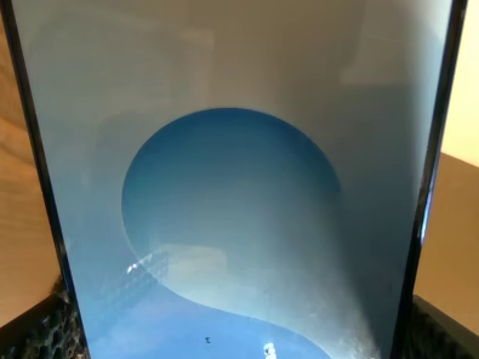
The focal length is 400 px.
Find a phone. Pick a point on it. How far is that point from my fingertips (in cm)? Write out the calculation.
Where the fingertips would meet: pixel (235, 316), depth: about 9.5 cm
Phone: pixel (234, 81), depth: about 7.1 cm
Forward = object depth - fingertip depth = 7.1 - 9.5 = -2.4 cm
Right of the fingertips: about 0.0 cm
Down from the fingertips: about -5.1 cm
Straight-line distance = sqrt(forward^2 + right^2 + down^2) = sqrt((-2.4)^2 + 0.0^2 + (-5.1)^2) = 5.6 cm
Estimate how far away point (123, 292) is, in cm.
8.8
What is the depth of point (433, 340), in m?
0.076
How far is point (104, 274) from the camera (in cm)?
8.6
